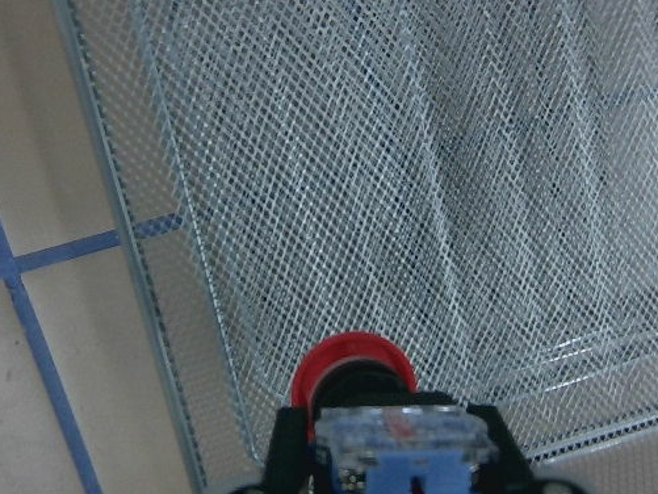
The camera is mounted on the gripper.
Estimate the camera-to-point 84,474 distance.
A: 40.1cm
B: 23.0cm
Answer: A
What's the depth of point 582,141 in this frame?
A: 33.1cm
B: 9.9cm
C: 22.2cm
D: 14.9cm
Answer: A
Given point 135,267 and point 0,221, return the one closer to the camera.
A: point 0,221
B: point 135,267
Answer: B
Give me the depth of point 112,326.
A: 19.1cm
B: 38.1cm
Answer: B
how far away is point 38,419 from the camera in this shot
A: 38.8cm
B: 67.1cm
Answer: A
